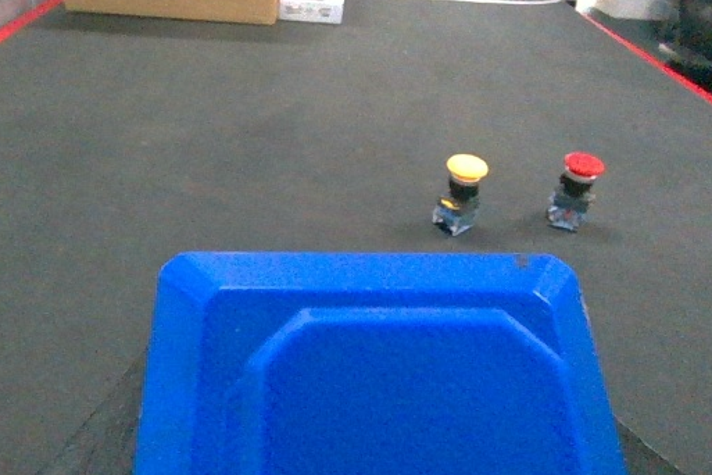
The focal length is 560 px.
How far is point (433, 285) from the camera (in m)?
0.068
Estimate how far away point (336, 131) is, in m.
0.796
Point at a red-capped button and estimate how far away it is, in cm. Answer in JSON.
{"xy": [580, 164], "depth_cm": 57.0}
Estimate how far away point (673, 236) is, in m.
0.606
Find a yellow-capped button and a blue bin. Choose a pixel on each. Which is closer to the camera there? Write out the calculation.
Yellow-capped button: pixel (467, 168), depth ≈ 55.0 cm
Blue bin: pixel (469, 382), depth ≈ 6.3 cm
Comparison: 6.3 < 55.0
Closer to the camera: blue bin
